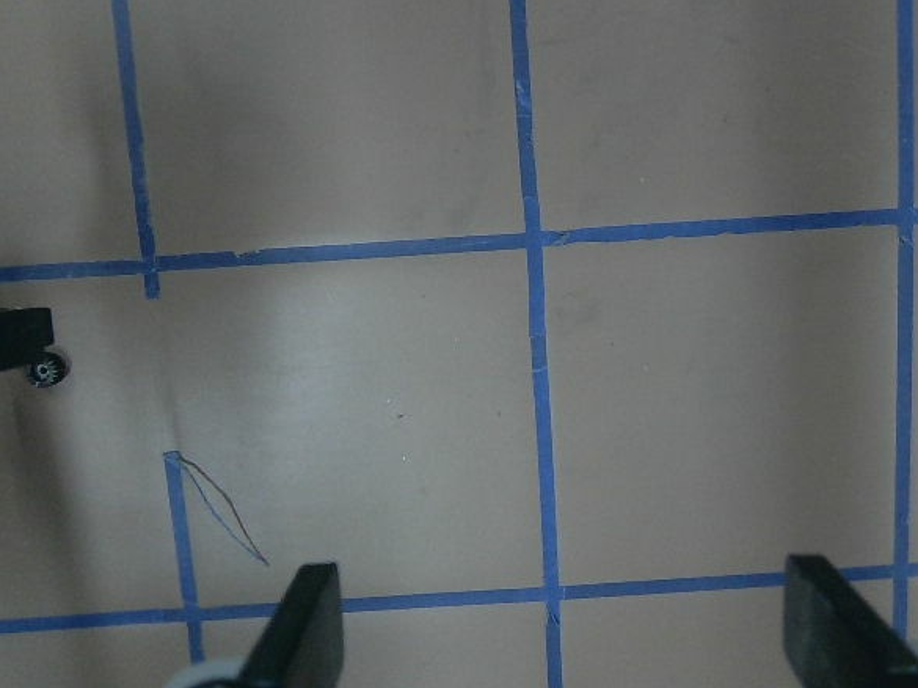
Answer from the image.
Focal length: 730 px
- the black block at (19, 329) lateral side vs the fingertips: Left
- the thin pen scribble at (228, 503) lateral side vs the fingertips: Left
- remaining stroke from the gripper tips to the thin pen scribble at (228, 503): 12.5 in
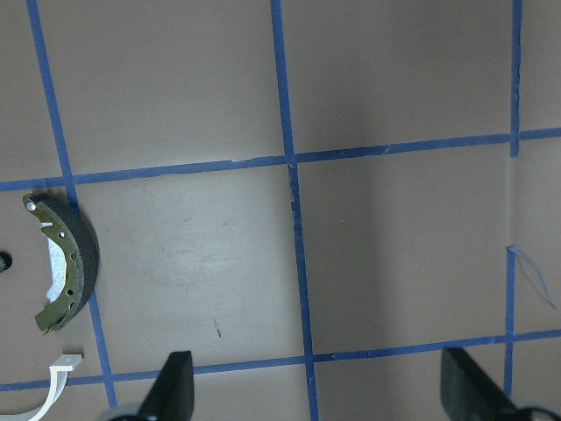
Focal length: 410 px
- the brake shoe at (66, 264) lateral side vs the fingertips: Left
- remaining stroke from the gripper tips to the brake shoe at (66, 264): 11.0 in
